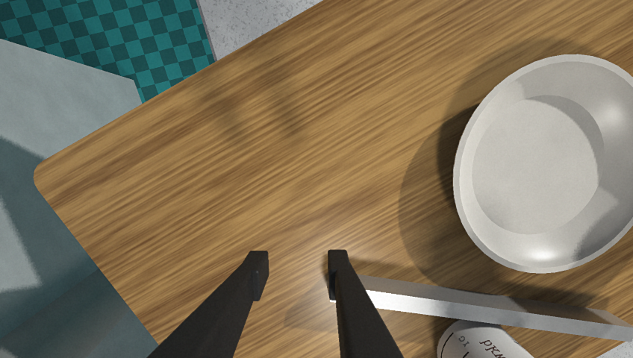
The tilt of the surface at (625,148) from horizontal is 35°.
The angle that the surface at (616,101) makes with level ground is 40°.
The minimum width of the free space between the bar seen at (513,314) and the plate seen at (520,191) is 3 centimetres.
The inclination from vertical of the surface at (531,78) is 49°.
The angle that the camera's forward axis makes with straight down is 11°.
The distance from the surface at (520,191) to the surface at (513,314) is 8 centimetres.
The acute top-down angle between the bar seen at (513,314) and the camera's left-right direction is 11°.
